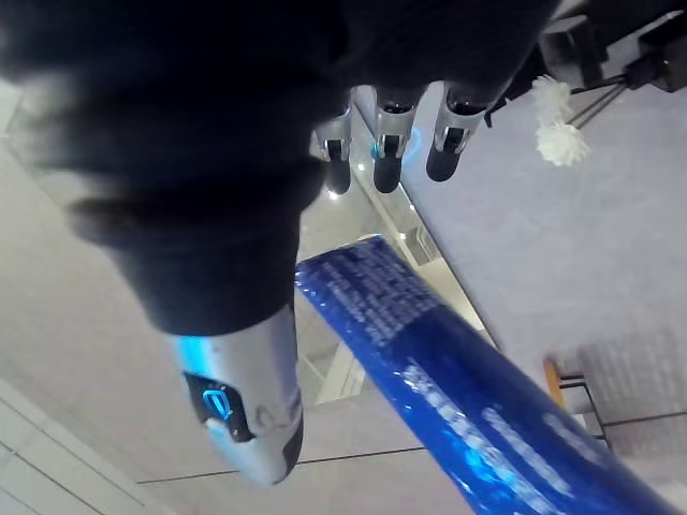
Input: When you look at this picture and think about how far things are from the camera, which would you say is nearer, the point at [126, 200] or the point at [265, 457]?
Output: The point at [126, 200].
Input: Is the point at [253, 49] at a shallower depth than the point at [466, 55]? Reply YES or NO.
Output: YES.
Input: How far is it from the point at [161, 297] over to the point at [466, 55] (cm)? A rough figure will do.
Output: 8 cm.
